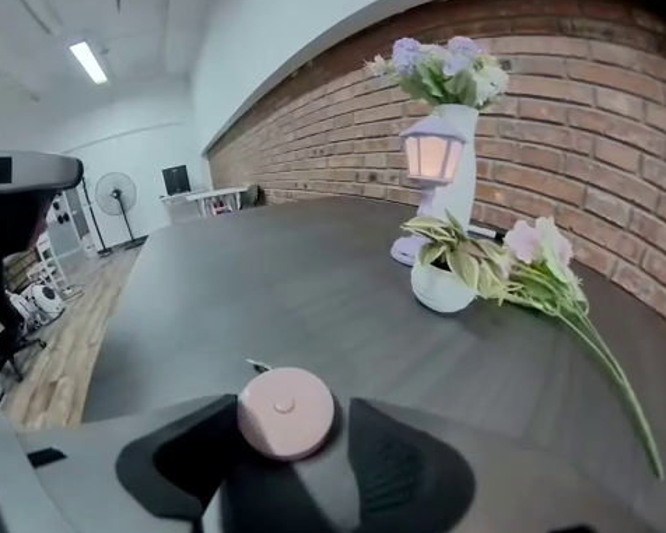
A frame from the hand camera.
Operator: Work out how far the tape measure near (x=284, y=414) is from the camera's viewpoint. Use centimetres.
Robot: 8.5
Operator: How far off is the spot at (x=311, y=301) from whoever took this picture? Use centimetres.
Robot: 19.8
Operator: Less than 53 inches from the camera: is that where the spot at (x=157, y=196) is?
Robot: no
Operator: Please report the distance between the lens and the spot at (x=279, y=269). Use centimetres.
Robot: 26.2
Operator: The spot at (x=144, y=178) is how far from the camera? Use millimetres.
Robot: 2980
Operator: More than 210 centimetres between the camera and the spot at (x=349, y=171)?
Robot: no
